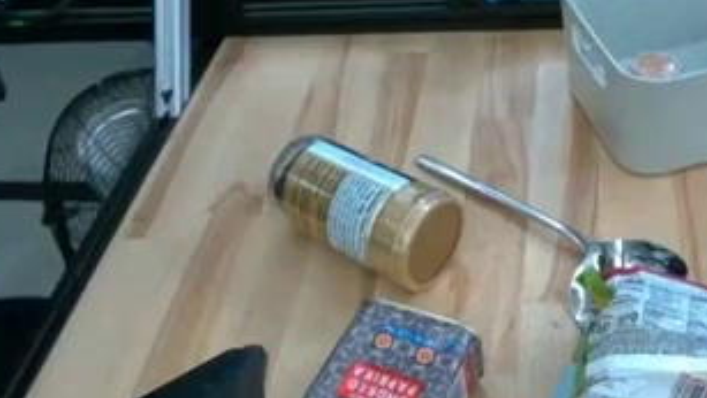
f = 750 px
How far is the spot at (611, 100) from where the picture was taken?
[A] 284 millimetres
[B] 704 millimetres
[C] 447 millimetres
[C] 447 millimetres
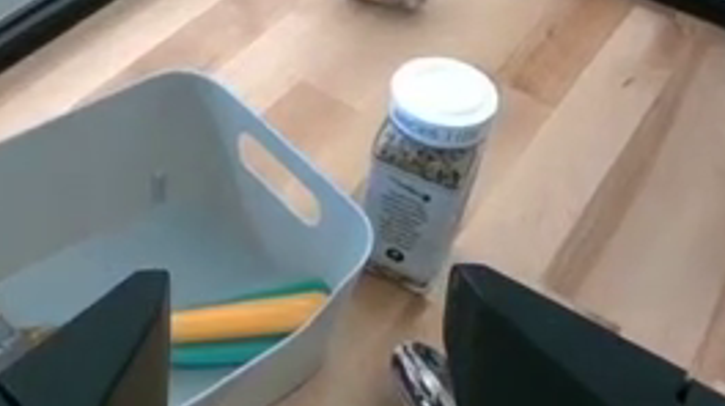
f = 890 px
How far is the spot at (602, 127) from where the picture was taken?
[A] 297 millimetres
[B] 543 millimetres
[B] 543 millimetres
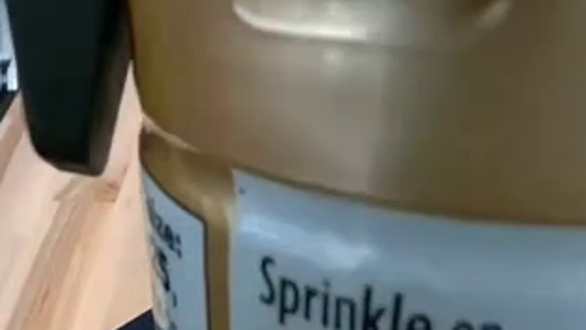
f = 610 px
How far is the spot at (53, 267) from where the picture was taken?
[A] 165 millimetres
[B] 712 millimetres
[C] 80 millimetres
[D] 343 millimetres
[D] 343 millimetres
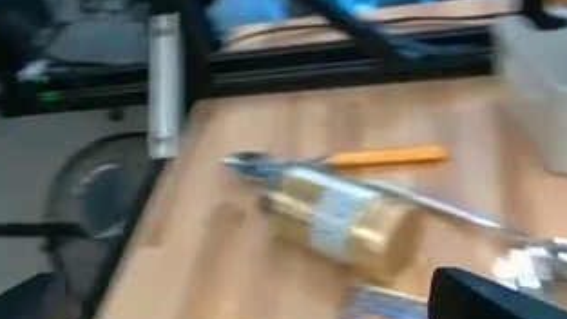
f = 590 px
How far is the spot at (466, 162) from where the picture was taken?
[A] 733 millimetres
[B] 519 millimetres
[B] 519 millimetres
